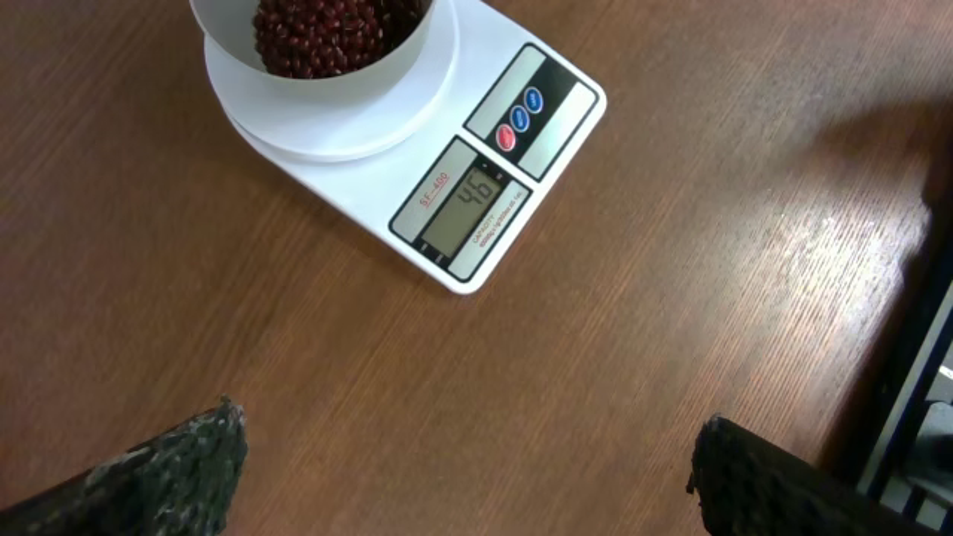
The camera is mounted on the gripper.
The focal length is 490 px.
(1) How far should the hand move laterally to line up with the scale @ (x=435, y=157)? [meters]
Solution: 0.024 m to the left.
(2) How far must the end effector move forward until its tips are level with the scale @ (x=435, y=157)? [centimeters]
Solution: 20.8 cm.
